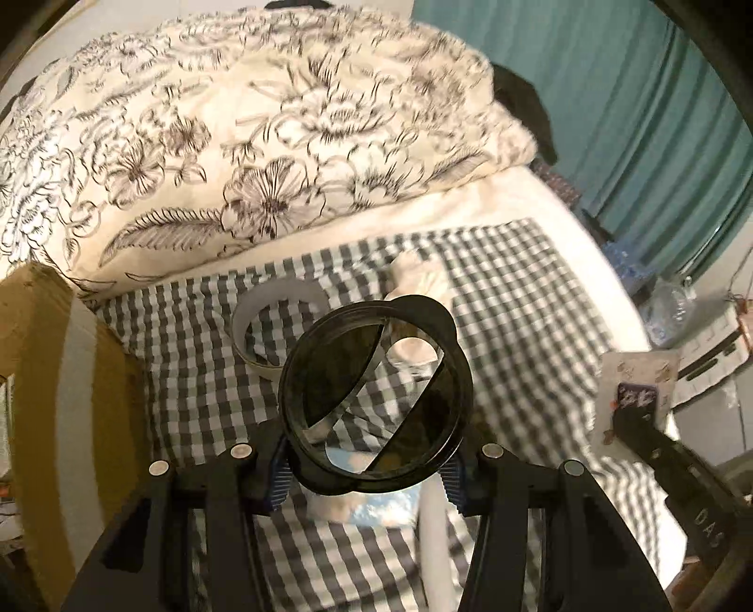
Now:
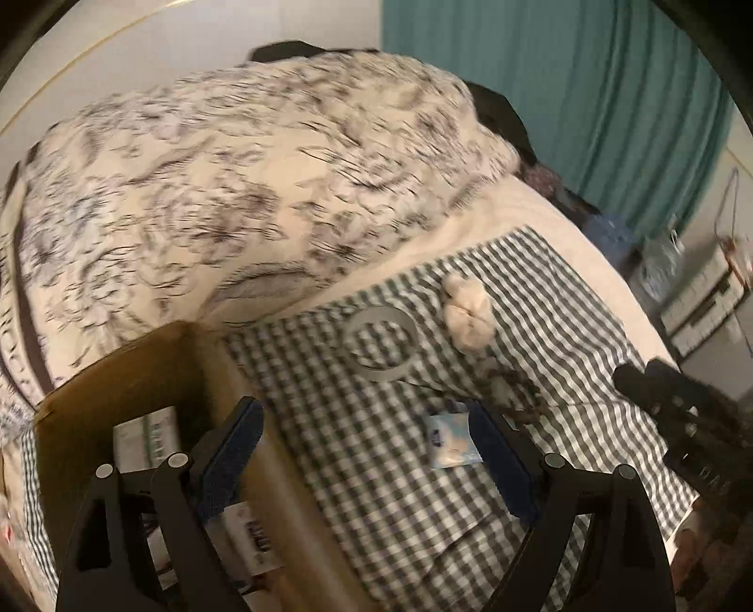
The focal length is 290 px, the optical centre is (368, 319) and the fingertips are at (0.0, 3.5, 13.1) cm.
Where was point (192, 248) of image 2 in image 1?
[106, 186]
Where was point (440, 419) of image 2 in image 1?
[335, 454]
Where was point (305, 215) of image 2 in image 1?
[234, 157]
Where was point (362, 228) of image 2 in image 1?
[302, 180]
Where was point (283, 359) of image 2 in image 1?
[175, 327]
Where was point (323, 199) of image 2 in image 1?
[261, 141]
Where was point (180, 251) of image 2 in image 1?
[95, 188]
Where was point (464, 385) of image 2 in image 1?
[387, 411]
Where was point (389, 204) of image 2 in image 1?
[346, 157]
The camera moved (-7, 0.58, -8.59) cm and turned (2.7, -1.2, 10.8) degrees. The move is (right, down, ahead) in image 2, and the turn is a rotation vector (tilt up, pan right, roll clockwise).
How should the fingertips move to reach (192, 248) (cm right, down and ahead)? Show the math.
Match in image 1: (106, 186)
Lens distortion: too large to triangulate
Estimated depth ≈ 26.1 cm
Right of the camera ≈ -18.7 cm
Down from the camera ≈ -7.5 cm
From the fingertips = (right, down, depth) − fingertips = (-18.7, -7.5, 26.1) − (0.0, 3.5, 13.1) = (-18.7, -11.0, 13.0) cm
Is that point where the fingertips would close? no
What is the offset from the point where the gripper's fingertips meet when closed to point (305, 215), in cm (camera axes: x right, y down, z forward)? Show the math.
Match in image 1: (234, 157)
Lens distortion: too large to triangulate
Estimated depth ≈ 30.0 cm
Right of the camera ≈ -7.0 cm
Down from the camera ≈ -11.4 cm
From the fingertips = (right, down, depth) − fingertips = (-7.0, -11.4, 30.0) − (0.0, 3.5, 13.1) = (-7.0, -14.9, 16.9) cm
Is that point where the fingertips would close? no
